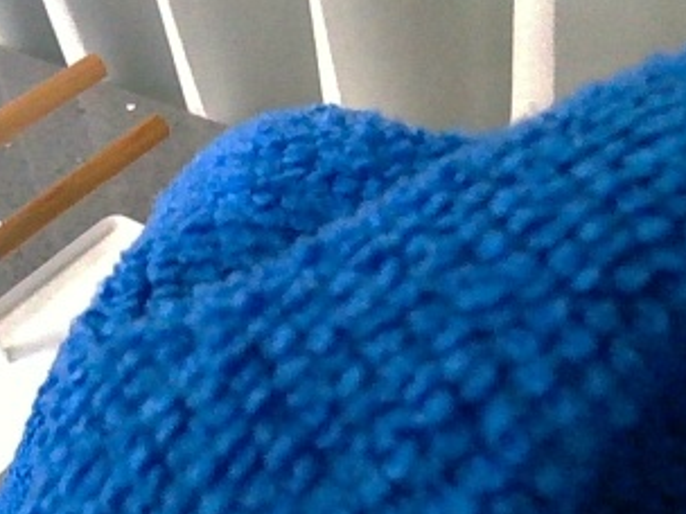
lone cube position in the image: No lone cube in view.
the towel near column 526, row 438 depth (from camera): 6 cm.
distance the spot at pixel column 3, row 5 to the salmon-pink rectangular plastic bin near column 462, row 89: Not in this picture.
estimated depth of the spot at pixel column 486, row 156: 7 cm.
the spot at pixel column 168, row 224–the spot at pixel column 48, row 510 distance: 3 cm.
